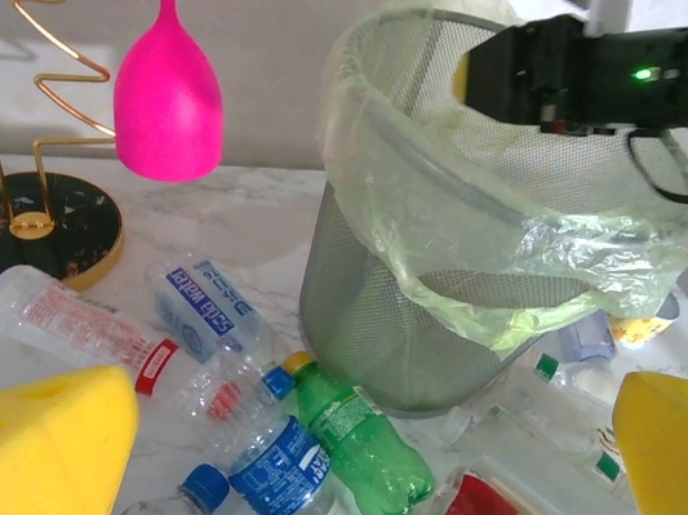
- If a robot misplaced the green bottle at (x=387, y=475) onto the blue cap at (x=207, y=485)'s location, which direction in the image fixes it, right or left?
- right
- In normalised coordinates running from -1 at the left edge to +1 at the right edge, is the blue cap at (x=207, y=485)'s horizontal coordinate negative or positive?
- negative
